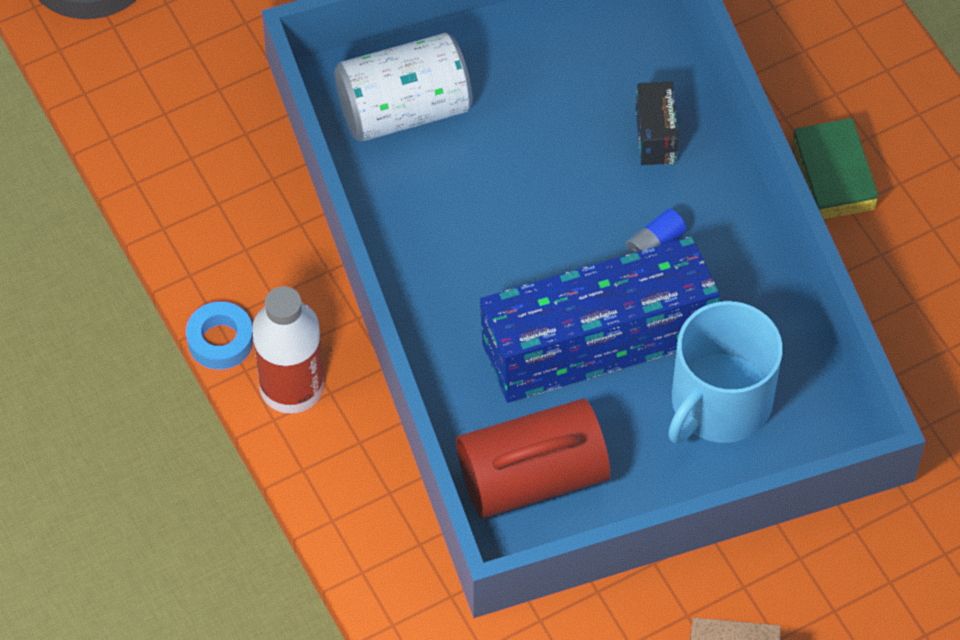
What's the camera depth reading for the battery seen at (657, 232)?
Answer: 2.77 metres
What's the camera depth reading for the bottle seen at (288, 352)?
Answer: 2.62 metres
What's the camera depth reading for the surface at (532, 518)?
Answer: 2.66 metres
What's the camera depth reading for the can seen at (403, 87)?
Answer: 2.80 metres
